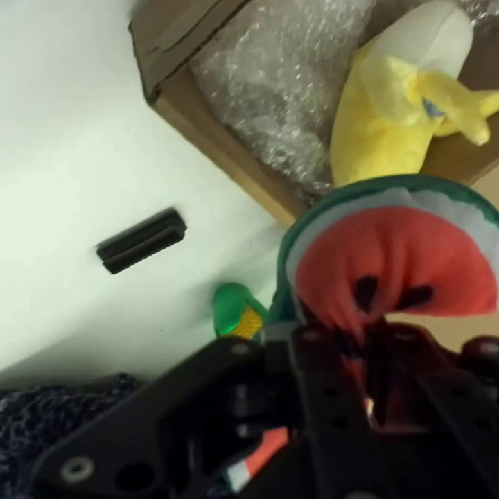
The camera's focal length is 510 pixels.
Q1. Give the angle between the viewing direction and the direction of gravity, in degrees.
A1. 40 deg

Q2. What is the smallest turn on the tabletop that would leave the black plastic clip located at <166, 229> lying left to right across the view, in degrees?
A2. 22 deg

